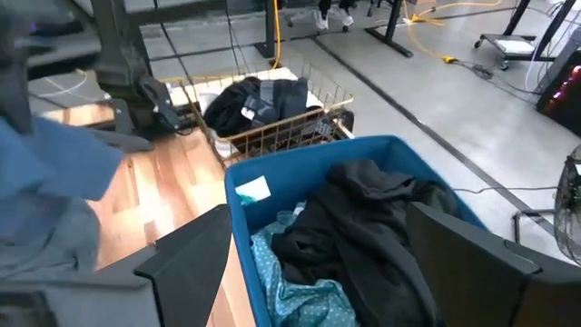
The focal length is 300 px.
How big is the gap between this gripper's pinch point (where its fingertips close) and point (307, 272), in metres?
0.272

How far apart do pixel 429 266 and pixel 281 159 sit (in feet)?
1.142

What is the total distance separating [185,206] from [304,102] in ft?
0.946

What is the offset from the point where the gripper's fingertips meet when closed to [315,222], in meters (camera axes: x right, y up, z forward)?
(0.016, -0.062, 0.291)

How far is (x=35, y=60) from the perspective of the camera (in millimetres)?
742

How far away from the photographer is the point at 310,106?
1.874ft

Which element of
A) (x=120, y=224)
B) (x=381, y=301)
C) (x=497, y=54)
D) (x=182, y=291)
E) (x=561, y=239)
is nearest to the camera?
(x=182, y=291)

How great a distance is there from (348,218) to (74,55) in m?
0.865

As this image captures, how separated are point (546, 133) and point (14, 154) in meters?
2.890

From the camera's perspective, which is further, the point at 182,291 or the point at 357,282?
the point at 357,282

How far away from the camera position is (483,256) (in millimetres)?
69

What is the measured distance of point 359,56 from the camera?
9.645 ft

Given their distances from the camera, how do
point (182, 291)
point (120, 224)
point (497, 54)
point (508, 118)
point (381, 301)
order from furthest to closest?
1. point (497, 54)
2. point (508, 118)
3. point (120, 224)
4. point (381, 301)
5. point (182, 291)

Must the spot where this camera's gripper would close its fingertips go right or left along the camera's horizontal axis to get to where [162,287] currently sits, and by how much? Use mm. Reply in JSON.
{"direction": "left", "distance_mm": 38}

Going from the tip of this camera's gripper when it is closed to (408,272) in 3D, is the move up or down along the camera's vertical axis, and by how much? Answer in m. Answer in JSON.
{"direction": "down", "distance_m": 0.093}

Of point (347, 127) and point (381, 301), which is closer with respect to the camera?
point (381, 301)

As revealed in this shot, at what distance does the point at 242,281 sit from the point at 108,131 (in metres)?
0.398

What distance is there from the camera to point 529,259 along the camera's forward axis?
0.064 metres

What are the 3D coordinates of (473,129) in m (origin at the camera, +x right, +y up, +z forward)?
(1.313, 0.251, 2.166)

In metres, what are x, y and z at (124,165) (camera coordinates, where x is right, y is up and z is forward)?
(-0.338, -0.005, 0.577)

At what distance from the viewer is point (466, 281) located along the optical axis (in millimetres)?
75

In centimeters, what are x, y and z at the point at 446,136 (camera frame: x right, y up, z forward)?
(106.6, 19.0, 208.3)

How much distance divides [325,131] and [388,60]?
261.9cm

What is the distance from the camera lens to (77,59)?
0.798 metres

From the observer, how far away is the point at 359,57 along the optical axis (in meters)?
2.923

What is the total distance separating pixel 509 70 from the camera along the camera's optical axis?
2.875 metres

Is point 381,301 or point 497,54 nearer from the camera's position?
point 381,301
